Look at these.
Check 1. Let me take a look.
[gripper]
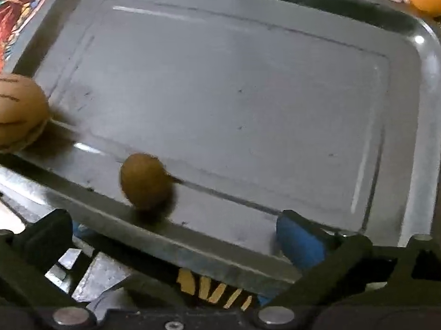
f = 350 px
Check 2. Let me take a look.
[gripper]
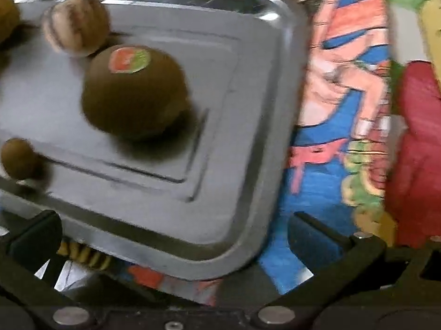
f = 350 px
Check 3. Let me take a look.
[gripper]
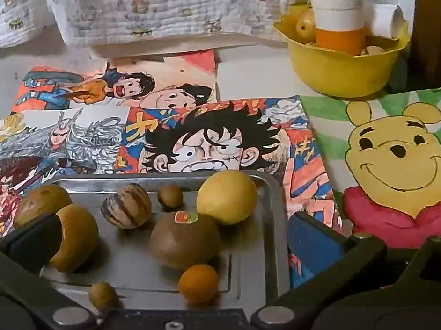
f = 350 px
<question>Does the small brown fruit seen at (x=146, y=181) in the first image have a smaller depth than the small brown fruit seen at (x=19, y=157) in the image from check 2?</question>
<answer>Yep</answer>
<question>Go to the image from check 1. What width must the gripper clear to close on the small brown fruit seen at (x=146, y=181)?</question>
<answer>Approximately 2.6 centimetres</answer>
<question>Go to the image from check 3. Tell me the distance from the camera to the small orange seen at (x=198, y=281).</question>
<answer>Approximately 28.0 centimetres</answer>
